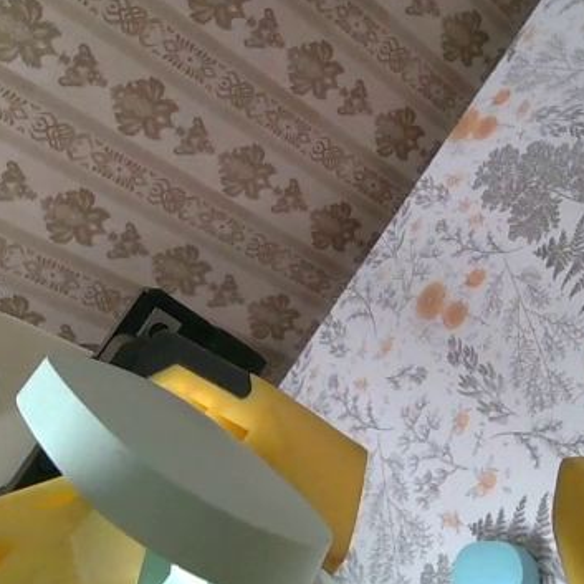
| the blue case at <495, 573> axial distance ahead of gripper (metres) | 0.222 |
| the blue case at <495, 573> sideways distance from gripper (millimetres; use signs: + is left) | -102 |
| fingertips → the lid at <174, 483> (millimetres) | 32 |
